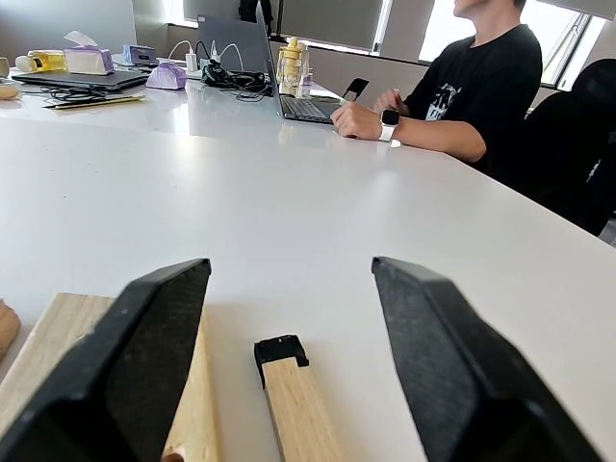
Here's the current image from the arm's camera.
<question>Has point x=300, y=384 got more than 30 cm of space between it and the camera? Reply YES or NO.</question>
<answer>NO</answer>
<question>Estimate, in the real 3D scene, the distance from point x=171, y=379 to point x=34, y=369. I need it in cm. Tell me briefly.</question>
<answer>Looks like 8.2 cm.</answer>
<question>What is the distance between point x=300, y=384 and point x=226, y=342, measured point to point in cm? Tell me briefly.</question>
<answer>5.7 cm</answer>
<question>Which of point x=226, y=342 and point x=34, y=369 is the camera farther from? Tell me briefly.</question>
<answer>I'd go with point x=226, y=342.</answer>
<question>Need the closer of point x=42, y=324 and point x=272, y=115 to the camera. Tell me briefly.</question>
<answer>Closer: point x=42, y=324</answer>
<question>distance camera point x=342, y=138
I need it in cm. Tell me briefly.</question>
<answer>It's about 65.2 cm away.</answer>
